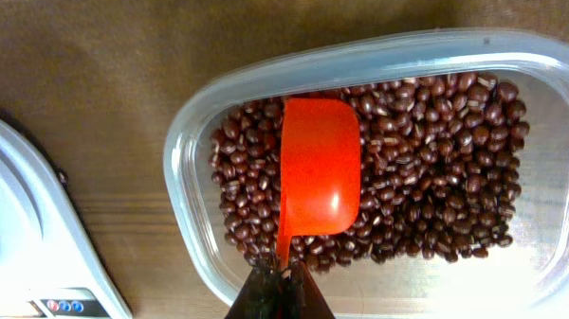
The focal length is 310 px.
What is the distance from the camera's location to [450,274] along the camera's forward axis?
0.20m

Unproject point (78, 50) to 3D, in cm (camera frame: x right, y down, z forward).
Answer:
(-13.4, -7.1, 19.9)

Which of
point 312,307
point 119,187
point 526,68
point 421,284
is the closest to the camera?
point 312,307

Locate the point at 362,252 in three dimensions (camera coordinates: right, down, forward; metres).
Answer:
(0.040, 0.047, 0.154)

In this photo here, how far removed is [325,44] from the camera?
16.8 cm

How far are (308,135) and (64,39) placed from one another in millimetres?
188

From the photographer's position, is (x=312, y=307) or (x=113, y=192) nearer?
(x=312, y=307)

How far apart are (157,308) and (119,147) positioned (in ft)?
0.50

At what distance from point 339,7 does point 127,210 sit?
0.21 m

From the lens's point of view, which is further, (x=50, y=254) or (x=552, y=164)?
(x=50, y=254)

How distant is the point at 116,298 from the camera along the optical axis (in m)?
0.26

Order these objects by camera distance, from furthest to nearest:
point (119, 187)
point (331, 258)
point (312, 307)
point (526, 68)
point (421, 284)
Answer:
point (119, 187) > point (421, 284) > point (331, 258) > point (526, 68) > point (312, 307)

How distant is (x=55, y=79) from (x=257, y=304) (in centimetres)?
22.7

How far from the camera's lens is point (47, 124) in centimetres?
22.6

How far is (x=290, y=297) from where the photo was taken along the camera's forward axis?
0.07m

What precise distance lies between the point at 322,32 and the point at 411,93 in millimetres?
64

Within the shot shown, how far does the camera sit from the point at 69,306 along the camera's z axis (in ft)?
0.89

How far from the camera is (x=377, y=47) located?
3.80 inches

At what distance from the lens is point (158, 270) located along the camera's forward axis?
25.7 centimetres

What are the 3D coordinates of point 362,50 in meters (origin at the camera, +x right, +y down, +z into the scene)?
(0.025, -0.034, 0.097)

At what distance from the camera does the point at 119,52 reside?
194 millimetres

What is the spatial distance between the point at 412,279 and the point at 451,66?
16.4 centimetres
